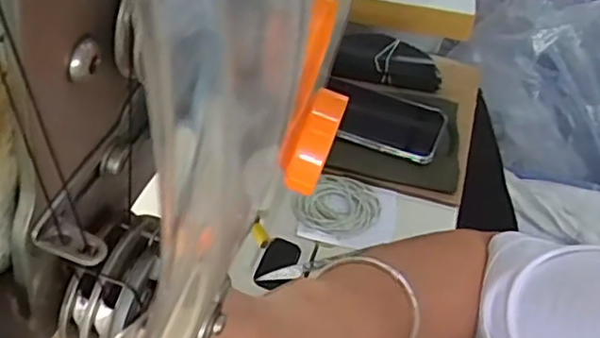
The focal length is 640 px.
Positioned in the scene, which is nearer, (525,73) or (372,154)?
(372,154)

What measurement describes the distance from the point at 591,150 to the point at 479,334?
611mm

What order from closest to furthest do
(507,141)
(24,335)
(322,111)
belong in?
(24,335) → (322,111) → (507,141)

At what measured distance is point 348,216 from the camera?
571 millimetres

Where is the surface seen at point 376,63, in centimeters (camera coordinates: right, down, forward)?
(8.5, -11.6, 69.9)

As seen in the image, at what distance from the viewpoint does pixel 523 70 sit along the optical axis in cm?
85.8

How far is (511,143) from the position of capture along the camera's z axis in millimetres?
1057

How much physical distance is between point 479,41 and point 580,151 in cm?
21.5

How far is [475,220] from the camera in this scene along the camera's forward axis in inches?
29.62

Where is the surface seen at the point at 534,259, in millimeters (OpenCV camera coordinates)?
(140, 54, 378)

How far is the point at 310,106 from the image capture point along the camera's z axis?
0.431 feet

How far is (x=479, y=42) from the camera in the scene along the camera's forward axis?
90.3 centimetres

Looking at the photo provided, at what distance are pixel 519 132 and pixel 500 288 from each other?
2.262 ft

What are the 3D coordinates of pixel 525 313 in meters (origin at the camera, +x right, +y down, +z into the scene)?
(0.126, 0.081, 0.357)

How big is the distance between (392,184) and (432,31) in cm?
38.2

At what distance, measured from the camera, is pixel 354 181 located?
598 mm

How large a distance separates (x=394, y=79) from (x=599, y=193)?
0.37m

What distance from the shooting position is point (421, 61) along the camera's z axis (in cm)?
69.5

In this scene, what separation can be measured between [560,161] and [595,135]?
62mm

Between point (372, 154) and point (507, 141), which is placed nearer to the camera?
point (372, 154)

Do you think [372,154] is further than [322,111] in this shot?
Yes

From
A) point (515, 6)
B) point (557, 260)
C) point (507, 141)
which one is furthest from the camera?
point (507, 141)

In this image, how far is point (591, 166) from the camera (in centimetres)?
91.2
